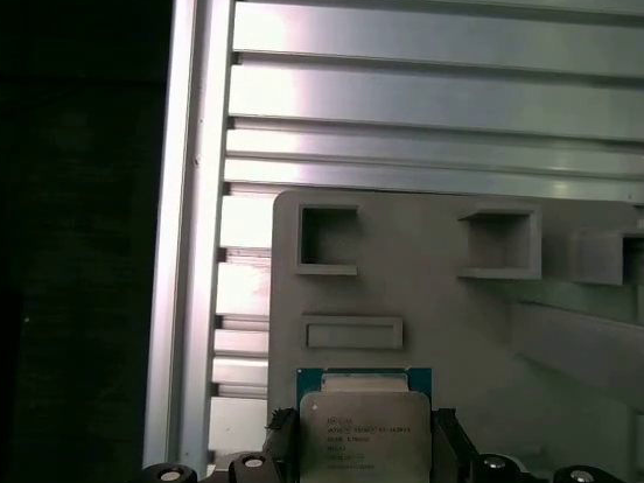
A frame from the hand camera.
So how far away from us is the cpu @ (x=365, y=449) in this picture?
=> about 14.8 cm
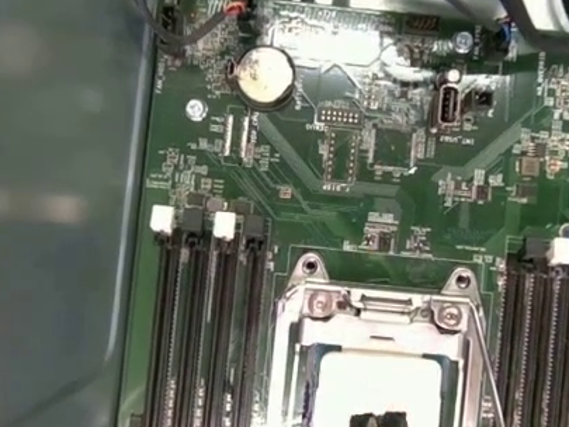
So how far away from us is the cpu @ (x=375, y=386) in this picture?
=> about 19.3 cm
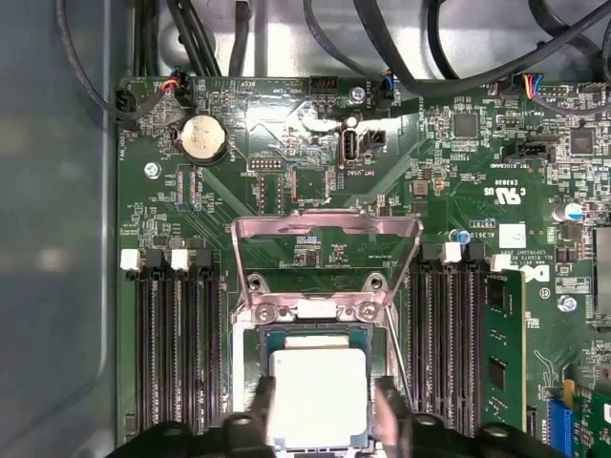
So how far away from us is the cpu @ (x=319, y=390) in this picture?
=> about 16.7 cm
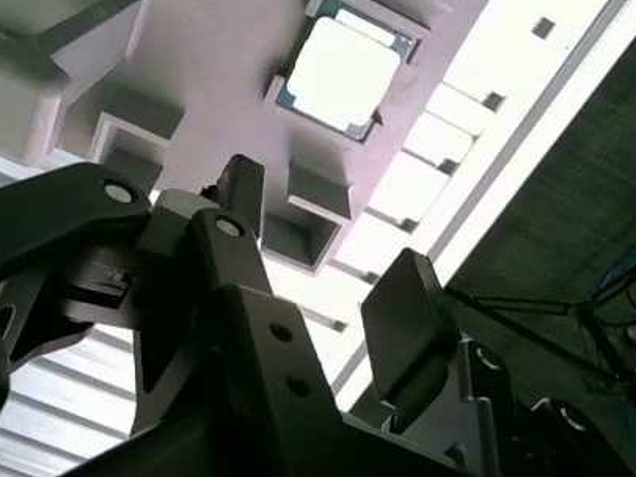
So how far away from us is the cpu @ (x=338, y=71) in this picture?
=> about 29.2 cm
